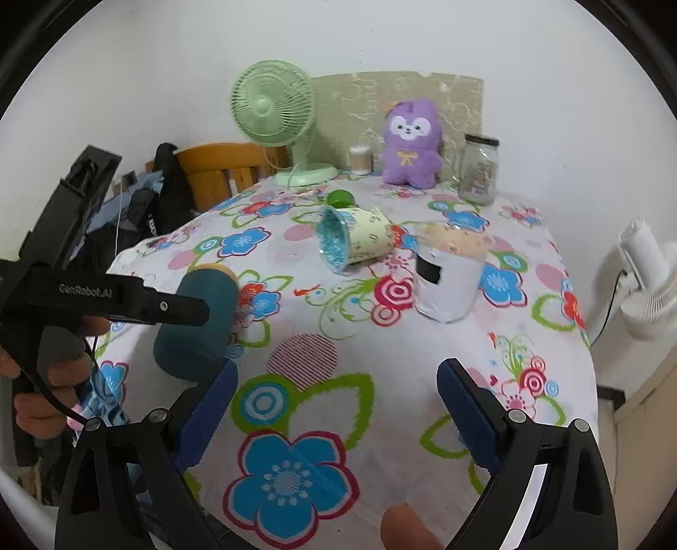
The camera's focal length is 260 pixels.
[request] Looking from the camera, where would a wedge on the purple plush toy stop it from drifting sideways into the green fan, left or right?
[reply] left
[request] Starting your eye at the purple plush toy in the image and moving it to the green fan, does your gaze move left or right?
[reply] left
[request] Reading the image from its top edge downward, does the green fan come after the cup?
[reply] no
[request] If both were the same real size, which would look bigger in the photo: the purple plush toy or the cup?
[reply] the cup
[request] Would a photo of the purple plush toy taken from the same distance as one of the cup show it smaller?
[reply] no
